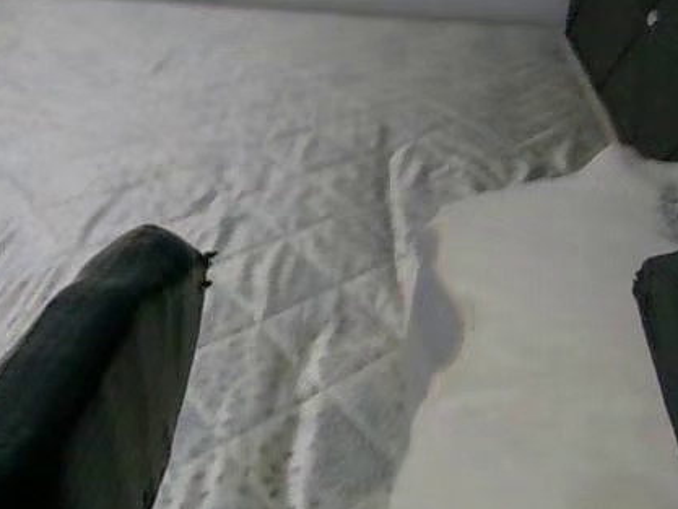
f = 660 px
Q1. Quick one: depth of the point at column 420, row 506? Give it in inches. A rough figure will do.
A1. about 15 in

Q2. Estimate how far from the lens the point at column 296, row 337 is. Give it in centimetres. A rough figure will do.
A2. about 61 cm

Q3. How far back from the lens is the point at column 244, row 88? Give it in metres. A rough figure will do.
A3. about 1.01 m

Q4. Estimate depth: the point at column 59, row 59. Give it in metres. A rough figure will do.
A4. about 1.08 m

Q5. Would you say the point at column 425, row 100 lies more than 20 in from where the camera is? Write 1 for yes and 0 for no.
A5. 1

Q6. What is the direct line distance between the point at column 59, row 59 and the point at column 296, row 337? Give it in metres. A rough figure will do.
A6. about 0.73 m

